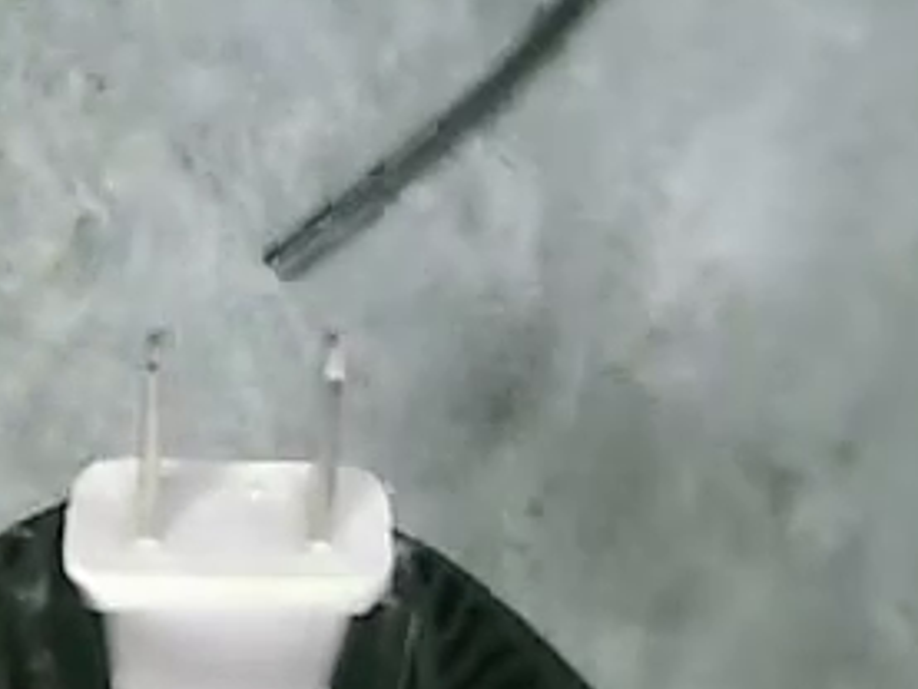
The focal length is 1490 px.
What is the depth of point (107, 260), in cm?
18.3
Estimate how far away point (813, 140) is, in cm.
18.4
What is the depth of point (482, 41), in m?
0.175
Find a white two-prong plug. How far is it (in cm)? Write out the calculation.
Pixel: (223, 574)
Opposite edges: (106, 634), (392, 538)
Size in pixels = √((392 − 106)² + (634 − 538)²) = 302 px
Actual size ≈ 2.3 cm
Depth = focal length × actual size / size in pixels = 1490 × 2.3 / 302 = 11.3 cm
